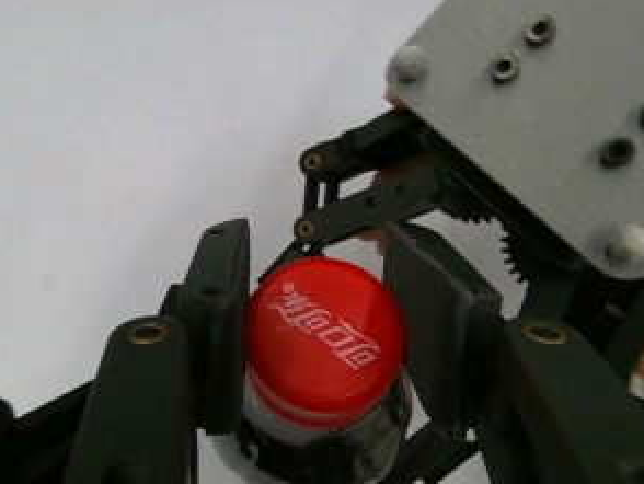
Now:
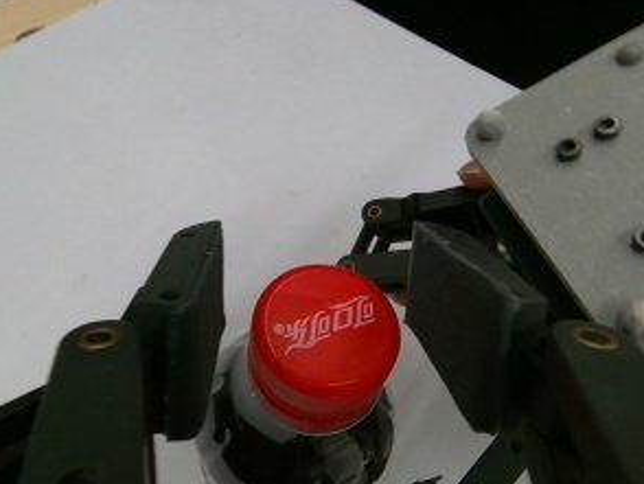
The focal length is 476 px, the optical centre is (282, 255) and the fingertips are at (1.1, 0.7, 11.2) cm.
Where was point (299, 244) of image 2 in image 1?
[255, 184]
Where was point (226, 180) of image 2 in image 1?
[163, 140]
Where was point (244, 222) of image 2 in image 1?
[195, 179]
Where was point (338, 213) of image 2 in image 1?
[286, 141]
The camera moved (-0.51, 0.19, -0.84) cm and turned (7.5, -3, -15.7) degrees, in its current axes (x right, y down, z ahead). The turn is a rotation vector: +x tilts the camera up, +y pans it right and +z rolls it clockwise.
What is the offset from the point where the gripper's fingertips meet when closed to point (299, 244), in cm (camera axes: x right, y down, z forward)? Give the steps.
Match in image 1: (255, 184)
Lens distortion: small
With the camera's turn undone = (255, 184) rotated by (-7.5, 3, 15.7) degrees = (291, 245)
Parallax in x = 291 - 299 = -8 px, too small to triangulate
Depth: about 32.0 cm
Right of the camera = (x - centre x) * depth / focal length = (299 - 282) * 32.0 / 476 = 1.1 cm
Down from the camera = (y - centre y) * depth / focal length = (244 - 255) * 32.0 / 476 = -0.7 cm
From the fingertips = (right, down, depth) - fingertips = (1.1, -0.7, 32.0) - (1.1, 0.7, 11.2) = (0.0, -1.4, 20.8) cm
Between the fingers? no
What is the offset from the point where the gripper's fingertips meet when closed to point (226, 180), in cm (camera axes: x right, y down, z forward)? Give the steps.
Match in image 1: (163, 140)
Lens distortion: small
With the camera's turn undone = (163, 140) rotated by (-7.5, 3, 15.7) degrees = (217, 181)
Parallax in x = 217 - 226 = -9 px, too small to triangulate
Depth: about 34.0 cm
Right of the camera = (x - centre x) * depth / focal length = (226 - 282) * 34.0 / 476 = -4.0 cm
Down from the camera = (y - centre y) * depth / focal length = (180 - 255) * 34.0 / 476 = -5.4 cm
From the fingertips = (right, down, depth) - fingertips = (-4.0, -5.4, 34.0) - (1.1, 0.7, 11.2) = (-5.1, -6.1, 22.8) cm
Between the fingers? no
